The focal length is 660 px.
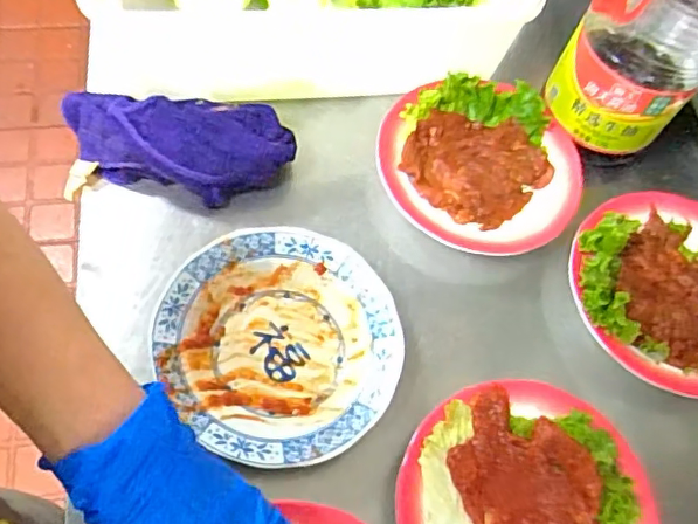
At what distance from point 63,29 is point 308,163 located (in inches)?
44.55

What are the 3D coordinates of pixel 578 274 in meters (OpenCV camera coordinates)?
(0.172, 0.009, 0.496)

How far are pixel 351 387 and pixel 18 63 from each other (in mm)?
1365

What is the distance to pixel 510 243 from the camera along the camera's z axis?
19.99 inches

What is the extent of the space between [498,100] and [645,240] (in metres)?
0.167

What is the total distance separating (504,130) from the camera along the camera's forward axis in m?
0.557

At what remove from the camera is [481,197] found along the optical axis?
53.3 cm

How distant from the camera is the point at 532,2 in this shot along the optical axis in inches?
20.25

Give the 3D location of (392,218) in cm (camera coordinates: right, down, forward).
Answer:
(3.5, -3.6, 53.7)

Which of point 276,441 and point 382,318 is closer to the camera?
point 276,441

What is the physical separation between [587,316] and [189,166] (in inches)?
12.48

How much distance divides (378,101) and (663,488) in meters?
0.377

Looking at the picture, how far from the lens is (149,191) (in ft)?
1.677

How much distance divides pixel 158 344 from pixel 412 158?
24.9 centimetres

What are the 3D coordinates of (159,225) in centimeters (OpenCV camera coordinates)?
(-14.5, -2.8, 50.3)

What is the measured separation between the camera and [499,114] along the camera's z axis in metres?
0.566

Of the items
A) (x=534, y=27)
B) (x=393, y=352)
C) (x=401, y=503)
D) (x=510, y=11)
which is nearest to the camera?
(x=401, y=503)

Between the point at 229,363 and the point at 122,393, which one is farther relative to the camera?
the point at 229,363

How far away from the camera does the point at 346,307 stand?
481 mm

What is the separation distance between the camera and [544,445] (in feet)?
1.458

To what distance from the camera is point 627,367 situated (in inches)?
18.80

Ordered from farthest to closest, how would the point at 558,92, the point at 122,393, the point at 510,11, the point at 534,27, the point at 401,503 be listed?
1. the point at 534,27
2. the point at 558,92
3. the point at 510,11
4. the point at 401,503
5. the point at 122,393

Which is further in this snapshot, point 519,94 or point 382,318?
point 519,94
